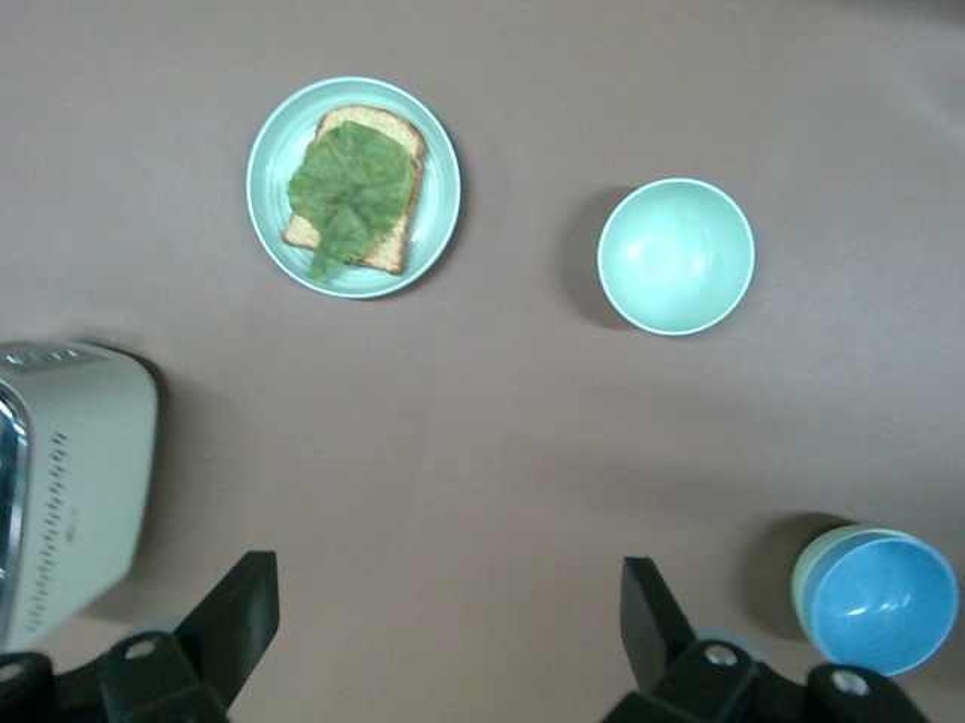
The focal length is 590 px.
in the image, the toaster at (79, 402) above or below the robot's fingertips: above
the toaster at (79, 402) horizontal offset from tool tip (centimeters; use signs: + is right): -32
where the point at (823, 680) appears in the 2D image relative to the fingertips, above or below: below
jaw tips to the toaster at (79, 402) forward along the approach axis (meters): 0.31
